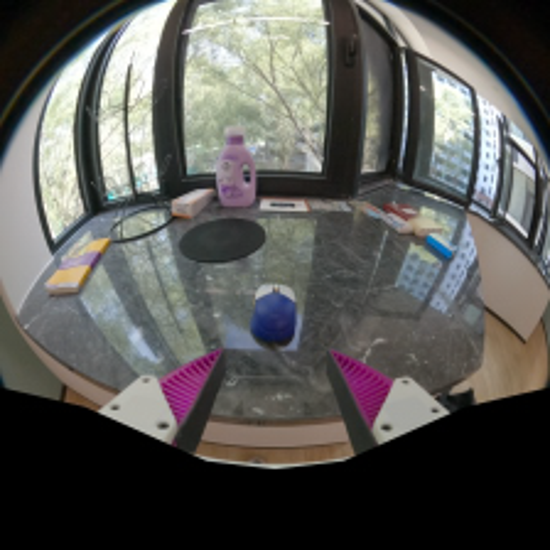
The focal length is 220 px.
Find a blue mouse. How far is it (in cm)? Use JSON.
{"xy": [273, 313], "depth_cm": 28.3}
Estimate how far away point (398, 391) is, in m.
0.081
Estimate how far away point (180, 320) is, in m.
0.311
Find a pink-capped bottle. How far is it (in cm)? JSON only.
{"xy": [236, 170], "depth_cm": 59.5}
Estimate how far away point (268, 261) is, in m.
0.438
